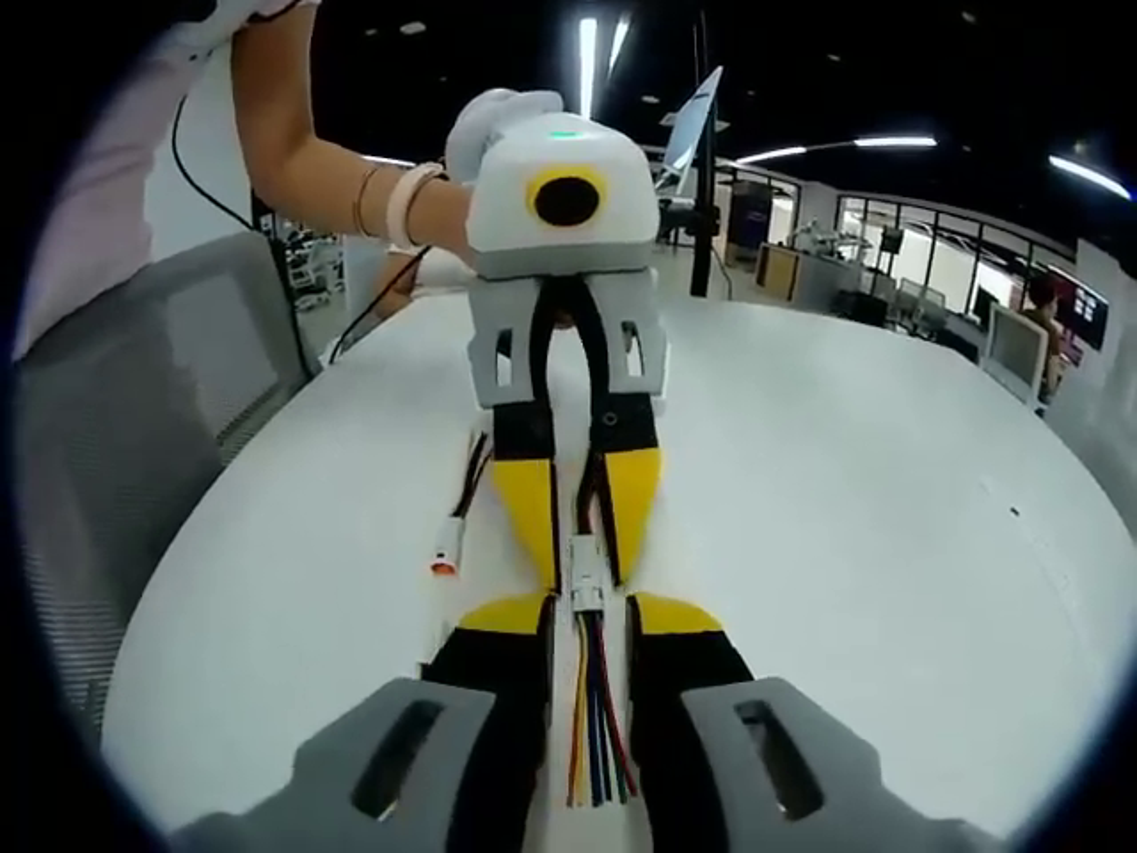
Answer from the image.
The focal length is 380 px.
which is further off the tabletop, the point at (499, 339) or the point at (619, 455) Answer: Of the point at (499, 339) and the point at (619, 455), the point at (499, 339) is higher.
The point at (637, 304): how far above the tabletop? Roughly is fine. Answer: Measured up from the tabletop, the point at (637, 304) is at 85 millimetres.
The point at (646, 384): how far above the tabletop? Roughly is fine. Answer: The point at (646, 384) is 60 millimetres above the tabletop.
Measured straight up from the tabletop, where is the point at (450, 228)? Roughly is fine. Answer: Measured up from the tabletop, the point at (450, 228) is at 117 millimetres.
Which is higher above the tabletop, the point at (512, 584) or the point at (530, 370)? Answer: Of the point at (512, 584) and the point at (530, 370), the point at (530, 370) is higher.
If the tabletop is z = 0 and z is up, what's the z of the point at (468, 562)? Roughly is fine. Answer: Measured up from the tabletop, the point at (468, 562) is at 0 millimetres.
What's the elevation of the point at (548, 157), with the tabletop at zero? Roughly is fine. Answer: Measured up from the tabletop, the point at (548, 157) is at 143 millimetres.
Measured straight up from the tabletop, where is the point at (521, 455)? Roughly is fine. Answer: The point at (521, 455) is 41 millimetres above the tabletop.
